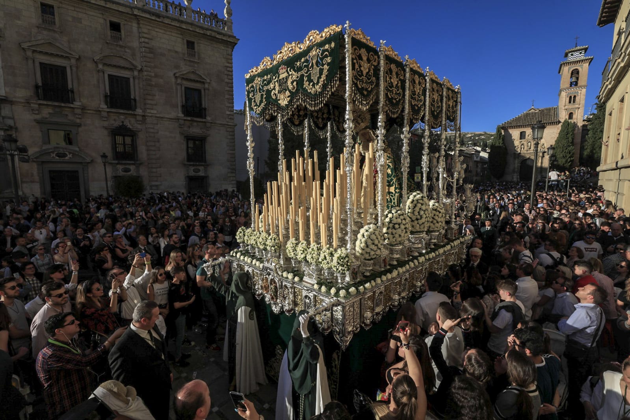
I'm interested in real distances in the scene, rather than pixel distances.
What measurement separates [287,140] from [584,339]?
80.7ft

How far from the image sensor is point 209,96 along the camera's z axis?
2459 cm

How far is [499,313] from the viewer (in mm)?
3590

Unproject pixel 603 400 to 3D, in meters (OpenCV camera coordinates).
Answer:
(2.64, 1.75, 2.70)

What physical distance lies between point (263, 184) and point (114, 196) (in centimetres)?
1288

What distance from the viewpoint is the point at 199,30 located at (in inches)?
910

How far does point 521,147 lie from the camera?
4684cm

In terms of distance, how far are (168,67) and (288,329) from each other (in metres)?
24.5

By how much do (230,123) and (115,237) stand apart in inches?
799

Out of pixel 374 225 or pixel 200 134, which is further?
pixel 200 134

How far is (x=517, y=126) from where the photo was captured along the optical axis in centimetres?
4759

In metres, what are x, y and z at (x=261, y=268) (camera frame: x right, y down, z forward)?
(-0.88, 0.98, 4.88)

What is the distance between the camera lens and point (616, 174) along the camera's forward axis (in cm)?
1438

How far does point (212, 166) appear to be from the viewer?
25.2m

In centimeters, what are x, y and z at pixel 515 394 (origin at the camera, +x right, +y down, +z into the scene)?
(155, 142, 227)

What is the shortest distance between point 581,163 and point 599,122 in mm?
16161

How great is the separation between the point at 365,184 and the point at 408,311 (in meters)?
2.78

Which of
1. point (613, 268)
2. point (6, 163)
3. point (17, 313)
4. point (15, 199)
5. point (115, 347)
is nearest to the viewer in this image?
point (115, 347)

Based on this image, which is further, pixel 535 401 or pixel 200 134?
pixel 200 134

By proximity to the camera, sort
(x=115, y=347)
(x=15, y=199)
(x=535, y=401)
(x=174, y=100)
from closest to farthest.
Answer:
(x=535, y=401) < (x=115, y=347) < (x=15, y=199) < (x=174, y=100)

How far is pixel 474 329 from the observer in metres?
3.39

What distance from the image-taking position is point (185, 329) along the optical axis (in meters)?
6.04

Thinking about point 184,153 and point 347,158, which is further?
point 184,153
